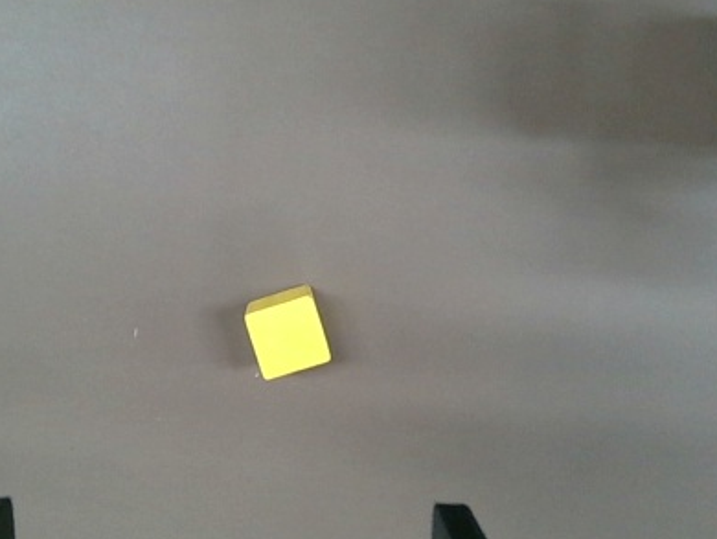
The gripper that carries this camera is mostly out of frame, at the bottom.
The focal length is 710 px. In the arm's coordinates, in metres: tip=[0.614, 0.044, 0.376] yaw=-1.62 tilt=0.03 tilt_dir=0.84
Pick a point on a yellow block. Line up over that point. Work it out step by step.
Yellow block: at (285, 332)
Spot straight below the gripper: (269, 298)
Offset right in the picture ≈ 0.012 m
Offset up in the picture ≈ -0.020 m
Picture right, in the arm's axes = (cos(yaw), sin(yaw)) = (cos(-1.62), sin(-1.62)) = (-0.049, -0.999)
Picture up, in the arm's axes = (-sin(yaw), cos(yaw)) = (0.999, -0.049)
Move = offset right × picture right + offset up × picture up = 0.012 × (-0.049, -0.999) + (-0.020) × (0.999, -0.049) = (-0.021, -0.011) m
Target = tip + move = (0.614, 0.044) + (-0.021, -0.011) = (0.593, 0.033) m
Distance to move = √((-0.021)² + (-0.011)²) = 0.024 m
Lined up before the move (within 0.02 m)? 0.024 ≥ 0.02, so no
